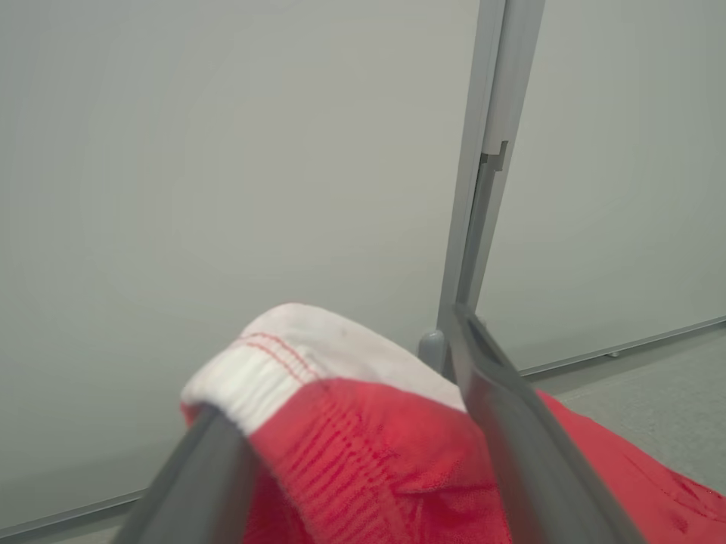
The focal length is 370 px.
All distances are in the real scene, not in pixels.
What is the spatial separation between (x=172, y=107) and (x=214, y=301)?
190 millimetres

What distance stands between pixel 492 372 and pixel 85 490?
1.978ft

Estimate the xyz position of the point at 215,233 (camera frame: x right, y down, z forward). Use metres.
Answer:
(-0.138, -0.036, 0.356)

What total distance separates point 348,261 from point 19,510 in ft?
1.671

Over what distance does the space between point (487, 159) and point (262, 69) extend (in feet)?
0.840

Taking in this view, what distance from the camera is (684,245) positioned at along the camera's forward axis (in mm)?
607

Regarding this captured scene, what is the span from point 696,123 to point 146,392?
76.9 cm

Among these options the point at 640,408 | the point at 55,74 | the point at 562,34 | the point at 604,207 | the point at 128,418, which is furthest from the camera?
the point at 604,207

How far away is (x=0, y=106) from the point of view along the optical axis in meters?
0.255

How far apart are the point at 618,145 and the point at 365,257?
0.352 m

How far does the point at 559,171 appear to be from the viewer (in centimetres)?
45.3

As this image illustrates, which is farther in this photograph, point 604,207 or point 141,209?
point 604,207

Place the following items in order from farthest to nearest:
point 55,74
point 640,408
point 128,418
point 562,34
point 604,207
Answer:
1. point 604,207
2. point 128,418
3. point 562,34
4. point 640,408
5. point 55,74

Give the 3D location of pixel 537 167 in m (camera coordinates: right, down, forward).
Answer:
(0.210, -0.126, 0.441)

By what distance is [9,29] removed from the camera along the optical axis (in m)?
0.235

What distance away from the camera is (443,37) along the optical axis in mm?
324

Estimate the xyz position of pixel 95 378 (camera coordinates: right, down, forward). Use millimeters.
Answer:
(-279, 112, 397)

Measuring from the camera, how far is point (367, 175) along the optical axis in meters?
0.374

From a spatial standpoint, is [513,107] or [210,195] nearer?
[210,195]

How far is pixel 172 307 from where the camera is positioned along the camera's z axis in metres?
0.382

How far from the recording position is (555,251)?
528 mm

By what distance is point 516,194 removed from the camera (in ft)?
1.493
